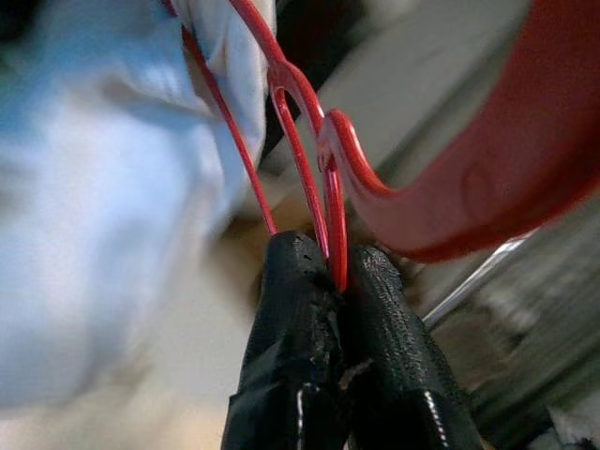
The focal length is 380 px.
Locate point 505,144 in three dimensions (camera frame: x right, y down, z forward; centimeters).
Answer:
(2.7, -1.0, 5.0)

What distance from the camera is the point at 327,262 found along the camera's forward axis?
0.077 m

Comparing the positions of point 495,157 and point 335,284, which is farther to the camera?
point 335,284

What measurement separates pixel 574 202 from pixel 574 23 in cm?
2.0

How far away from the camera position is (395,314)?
6.5 centimetres

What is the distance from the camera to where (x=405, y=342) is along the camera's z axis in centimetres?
6.1

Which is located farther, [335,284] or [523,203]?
[335,284]

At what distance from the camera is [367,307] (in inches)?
2.61

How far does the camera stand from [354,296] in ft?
0.229

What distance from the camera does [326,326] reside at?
61 millimetres

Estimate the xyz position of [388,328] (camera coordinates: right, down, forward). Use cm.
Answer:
(1.5, 1.8, 6.2)

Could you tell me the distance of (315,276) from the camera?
0.073m

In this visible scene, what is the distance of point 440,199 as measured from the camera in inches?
2.40

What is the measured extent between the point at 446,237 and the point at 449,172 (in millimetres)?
10
